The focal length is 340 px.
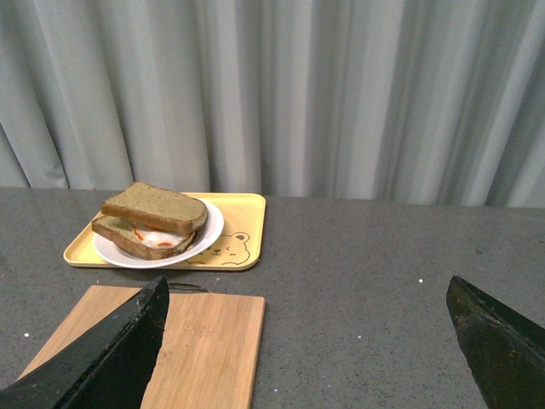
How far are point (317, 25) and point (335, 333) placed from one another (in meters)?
0.483

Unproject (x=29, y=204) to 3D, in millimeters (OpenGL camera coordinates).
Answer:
(-506, 10, -698)

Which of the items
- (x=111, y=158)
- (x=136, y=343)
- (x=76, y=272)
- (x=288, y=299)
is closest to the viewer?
(x=136, y=343)

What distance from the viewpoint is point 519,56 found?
1.817 ft

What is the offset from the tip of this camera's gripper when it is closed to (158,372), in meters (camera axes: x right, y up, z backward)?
(-0.127, -0.149, -0.251)

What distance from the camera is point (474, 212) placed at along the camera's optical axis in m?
0.664

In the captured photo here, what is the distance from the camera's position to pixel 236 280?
0.494 metres

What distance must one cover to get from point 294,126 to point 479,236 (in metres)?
0.388

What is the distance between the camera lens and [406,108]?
64.9cm

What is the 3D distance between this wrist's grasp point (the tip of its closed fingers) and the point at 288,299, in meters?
0.373

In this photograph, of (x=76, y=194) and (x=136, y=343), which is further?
(x=76, y=194)

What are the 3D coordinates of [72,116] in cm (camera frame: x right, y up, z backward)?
(-37.4, 17.3, -62.8)

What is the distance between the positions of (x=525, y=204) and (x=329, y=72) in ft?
1.562

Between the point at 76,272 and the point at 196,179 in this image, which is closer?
the point at 76,272

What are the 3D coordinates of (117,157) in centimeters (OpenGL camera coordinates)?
(-31.7, 10.6, -69.1)

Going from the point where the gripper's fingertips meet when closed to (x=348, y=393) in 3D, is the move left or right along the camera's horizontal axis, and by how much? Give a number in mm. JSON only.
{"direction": "right", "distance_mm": 70}

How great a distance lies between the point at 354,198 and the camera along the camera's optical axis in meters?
0.714

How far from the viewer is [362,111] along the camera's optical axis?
0.637 m

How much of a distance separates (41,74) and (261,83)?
0.411m

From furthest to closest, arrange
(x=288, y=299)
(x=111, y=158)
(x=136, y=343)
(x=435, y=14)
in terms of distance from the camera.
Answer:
1. (x=111, y=158)
2. (x=435, y=14)
3. (x=288, y=299)
4. (x=136, y=343)

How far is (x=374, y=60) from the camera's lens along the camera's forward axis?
0.587 meters

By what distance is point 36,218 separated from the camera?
64.9cm

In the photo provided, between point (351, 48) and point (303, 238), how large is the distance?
34.7 cm

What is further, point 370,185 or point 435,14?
point 370,185

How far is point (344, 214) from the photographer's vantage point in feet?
2.163

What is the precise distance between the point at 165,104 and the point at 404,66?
1.432ft

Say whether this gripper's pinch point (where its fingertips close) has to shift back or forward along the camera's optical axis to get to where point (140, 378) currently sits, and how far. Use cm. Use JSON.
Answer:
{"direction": "back", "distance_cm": 1.7}
